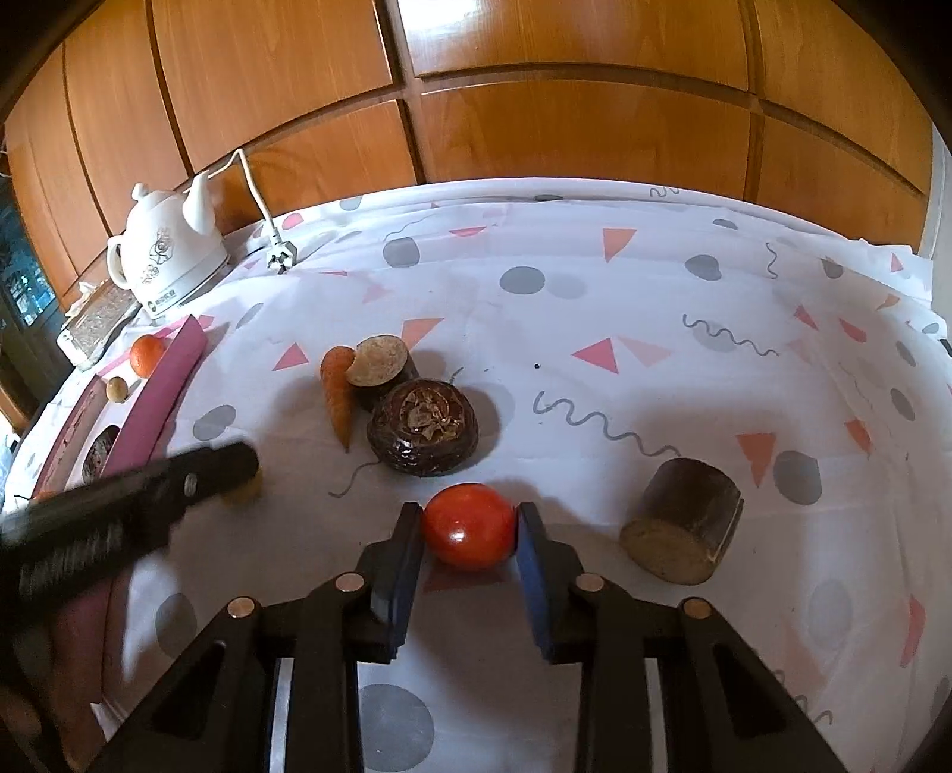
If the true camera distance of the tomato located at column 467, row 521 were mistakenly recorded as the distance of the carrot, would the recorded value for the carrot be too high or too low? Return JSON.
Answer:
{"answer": "too low"}
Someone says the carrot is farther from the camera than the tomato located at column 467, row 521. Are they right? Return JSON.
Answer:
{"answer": "yes"}
